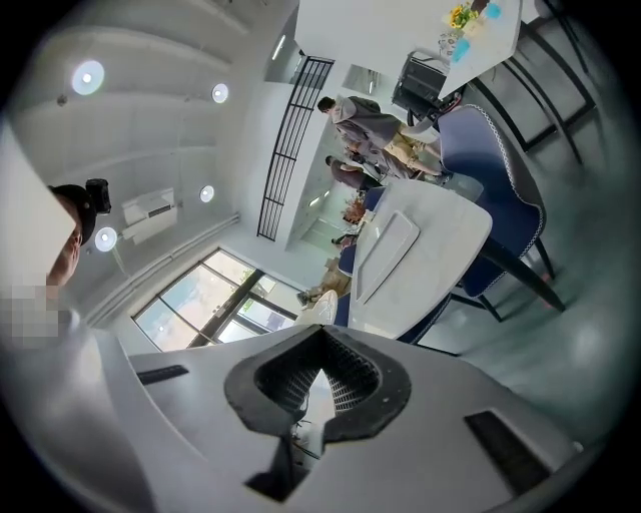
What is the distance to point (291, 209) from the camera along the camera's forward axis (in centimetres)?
483.0

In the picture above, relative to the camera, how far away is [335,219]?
6527mm

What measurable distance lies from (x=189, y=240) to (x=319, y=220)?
5.011 meters

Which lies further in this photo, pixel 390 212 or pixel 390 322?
pixel 390 212

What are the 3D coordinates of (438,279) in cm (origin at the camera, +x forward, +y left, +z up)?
(27.5, -24.7, -5.8)

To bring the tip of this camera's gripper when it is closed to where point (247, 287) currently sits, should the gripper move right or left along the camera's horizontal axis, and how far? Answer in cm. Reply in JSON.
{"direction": "left", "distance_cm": 208.8}

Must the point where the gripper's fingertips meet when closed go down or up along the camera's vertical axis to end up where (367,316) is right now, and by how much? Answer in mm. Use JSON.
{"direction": "down", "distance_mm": 185}

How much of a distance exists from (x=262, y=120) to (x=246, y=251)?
4036mm

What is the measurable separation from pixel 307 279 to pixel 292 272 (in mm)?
516

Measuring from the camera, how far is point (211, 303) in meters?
3.226

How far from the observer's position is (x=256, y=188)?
4565 millimetres

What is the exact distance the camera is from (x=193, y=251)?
3720 millimetres

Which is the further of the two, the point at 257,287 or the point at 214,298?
the point at 257,287

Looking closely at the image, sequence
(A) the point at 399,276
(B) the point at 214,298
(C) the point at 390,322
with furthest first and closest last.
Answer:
(B) the point at 214,298
(A) the point at 399,276
(C) the point at 390,322

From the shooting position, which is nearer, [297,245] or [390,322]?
[390,322]

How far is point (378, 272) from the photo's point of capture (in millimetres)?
589

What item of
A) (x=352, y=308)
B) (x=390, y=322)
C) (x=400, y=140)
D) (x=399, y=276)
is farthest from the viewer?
(x=400, y=140)

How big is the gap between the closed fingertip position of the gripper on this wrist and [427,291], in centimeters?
30.7

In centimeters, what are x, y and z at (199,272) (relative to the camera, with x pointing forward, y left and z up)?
(363.0, 350.9, -57.2)

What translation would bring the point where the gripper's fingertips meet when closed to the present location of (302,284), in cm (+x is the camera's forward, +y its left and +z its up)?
(431.0, 57.0, -89.7)

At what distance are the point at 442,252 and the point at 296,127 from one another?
4802 millimetres

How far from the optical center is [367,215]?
1168mm

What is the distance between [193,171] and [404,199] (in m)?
5.318

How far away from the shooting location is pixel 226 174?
434.0cm

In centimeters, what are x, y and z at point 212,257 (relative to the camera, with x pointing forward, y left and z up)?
(418.5, 346.3, -15.6)

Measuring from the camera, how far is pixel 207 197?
3836mm

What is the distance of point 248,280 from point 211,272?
1.129 m
